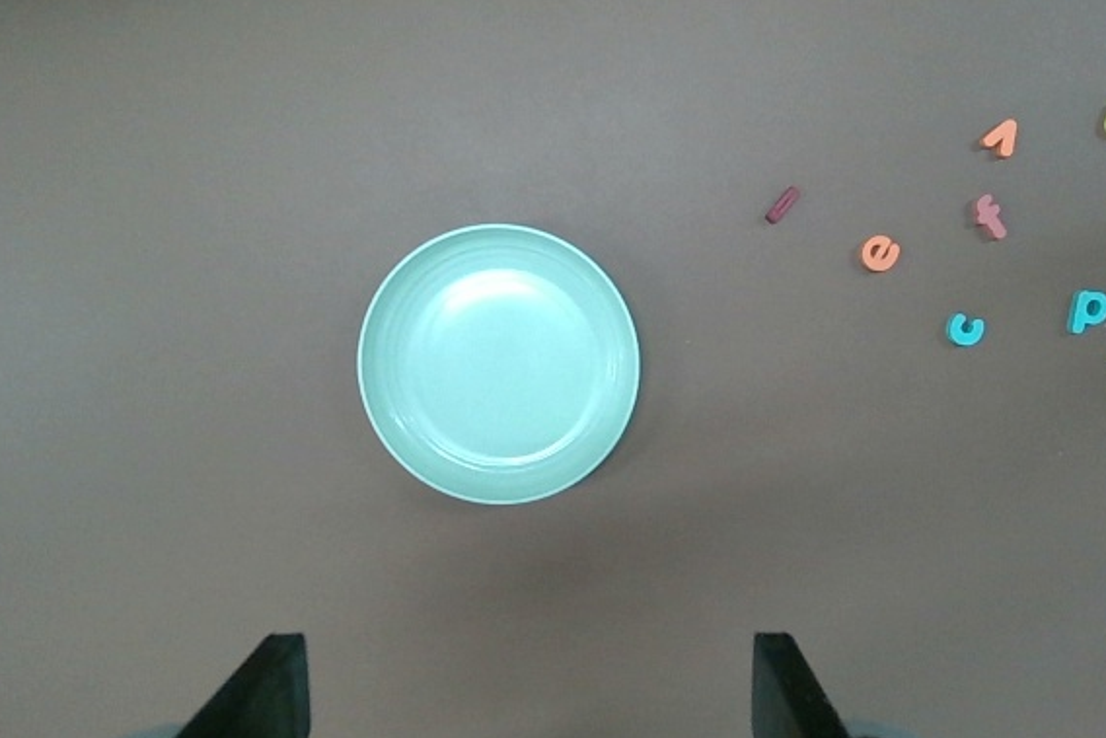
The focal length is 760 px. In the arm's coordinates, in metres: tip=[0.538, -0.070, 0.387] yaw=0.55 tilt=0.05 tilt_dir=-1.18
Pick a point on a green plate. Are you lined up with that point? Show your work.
Green plate: at (499, 347)
Where the gripper would land: (571, 376)
Gap right in the picture: about -0.051 m
Gap up in the picture: about 0.022 m
Picture right, in the arm's axes = (cos(yaw), sin(yaw)) = (cos(0.55), sin(0.55)) = (0.853, 0.523)
Picture up, in the arm's axes = (-sin(yaw), cos(yaw)) = (-0.523, 0.853)
Move = gap right * picture right + gap up * picture up = -0.051 * (0.853, 0.523) + 0.022 * (-0.523, 0.853) = (-0.055, -0.008) m
Goal = tip + move = (0.538, -0.070) + (-0.055, -0.008) = (0.483, -0.078) m
Distance to move = sqrt((-0.055)^2 + (-0.008)^2) = 0.056 m
Lined up (within 0.02 m)? 0.056 >= 0.02, so no
